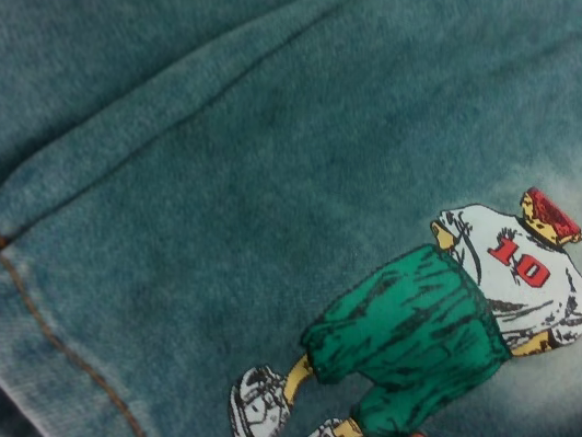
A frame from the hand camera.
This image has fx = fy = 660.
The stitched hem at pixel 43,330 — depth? Around 15.9 cm.
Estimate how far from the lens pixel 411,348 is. Approximately 20.9 cm.
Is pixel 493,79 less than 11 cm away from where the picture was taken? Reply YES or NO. NO
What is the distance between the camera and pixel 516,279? It's roughly 23.8 cm from the lens.
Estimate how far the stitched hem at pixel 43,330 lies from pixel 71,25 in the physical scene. Looks like 9.2 cm.
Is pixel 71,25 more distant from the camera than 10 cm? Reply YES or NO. YES
